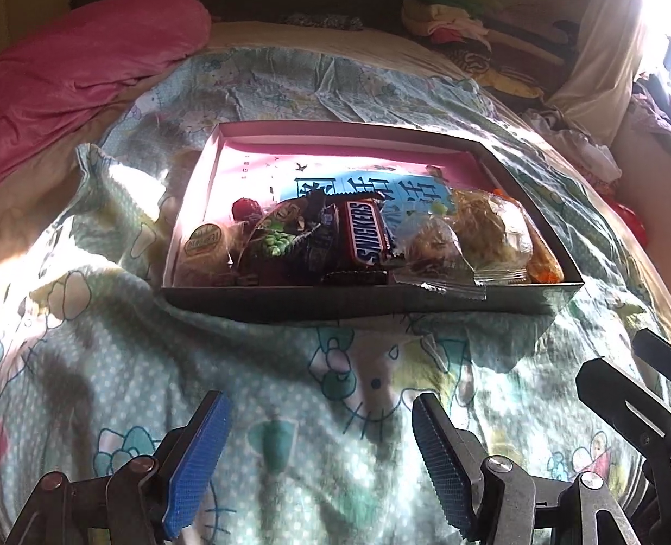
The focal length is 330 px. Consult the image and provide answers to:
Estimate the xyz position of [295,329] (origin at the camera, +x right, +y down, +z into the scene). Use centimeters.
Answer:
(-2.2, 3.1, 18.1)

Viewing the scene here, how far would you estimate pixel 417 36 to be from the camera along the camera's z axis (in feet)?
4.567

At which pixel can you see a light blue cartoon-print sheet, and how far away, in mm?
(276, 427), 156 mm

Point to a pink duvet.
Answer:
[32, 96]

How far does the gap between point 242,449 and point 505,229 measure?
202 millimetres

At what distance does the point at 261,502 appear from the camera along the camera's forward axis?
5.18 inches

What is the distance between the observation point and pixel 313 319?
0.196 m

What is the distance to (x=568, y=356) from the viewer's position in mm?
211

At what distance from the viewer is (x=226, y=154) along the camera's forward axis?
309mm

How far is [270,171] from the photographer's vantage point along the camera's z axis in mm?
304

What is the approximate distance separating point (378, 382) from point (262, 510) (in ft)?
0.307

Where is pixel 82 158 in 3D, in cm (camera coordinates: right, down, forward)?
(-23.7, -11.8, 24.0)

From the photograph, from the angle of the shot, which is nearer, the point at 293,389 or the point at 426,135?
the point at 293,389

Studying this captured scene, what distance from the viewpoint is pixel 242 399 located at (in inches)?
6.37

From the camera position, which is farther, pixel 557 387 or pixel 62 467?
pixel 557 387

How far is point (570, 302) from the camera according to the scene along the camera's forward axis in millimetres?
249

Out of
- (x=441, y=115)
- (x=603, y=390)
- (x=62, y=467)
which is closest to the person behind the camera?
(x=603, y=390)

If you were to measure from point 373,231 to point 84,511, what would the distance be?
7.19 inches

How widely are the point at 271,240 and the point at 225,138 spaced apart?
202 millimetres
